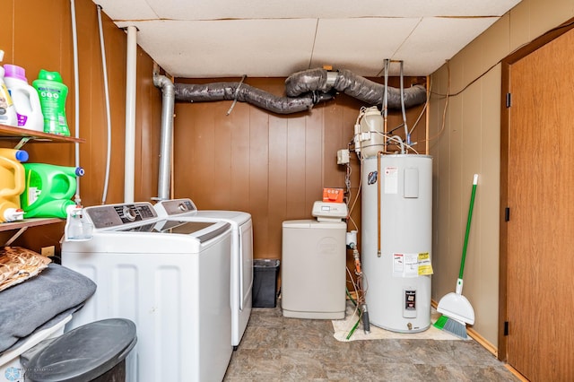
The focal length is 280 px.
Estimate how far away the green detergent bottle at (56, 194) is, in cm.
114.4
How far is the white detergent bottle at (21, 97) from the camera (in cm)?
111.0
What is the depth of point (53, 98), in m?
1.226
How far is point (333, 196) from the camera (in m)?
2.689
